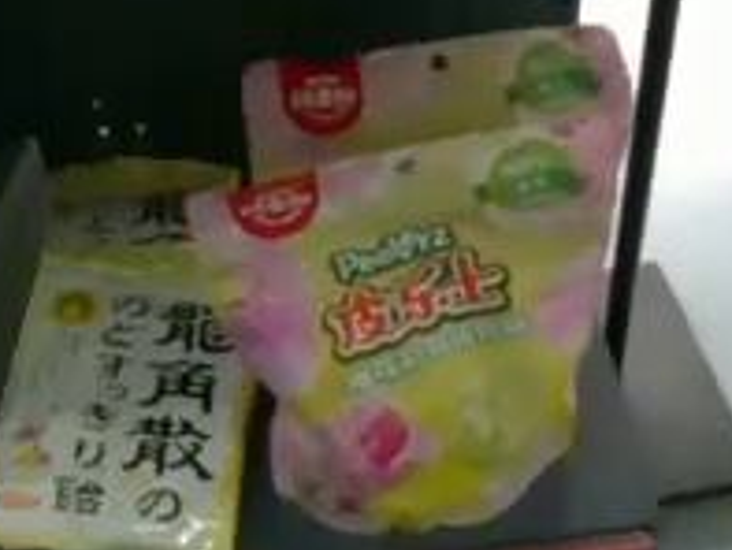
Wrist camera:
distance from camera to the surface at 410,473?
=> 575mm
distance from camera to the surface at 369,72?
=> 539mm
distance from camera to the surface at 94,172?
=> 767mm
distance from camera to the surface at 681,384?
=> 1268mm
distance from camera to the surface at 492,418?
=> 575mm
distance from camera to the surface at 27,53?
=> 731mm
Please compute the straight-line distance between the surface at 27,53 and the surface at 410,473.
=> 352mm
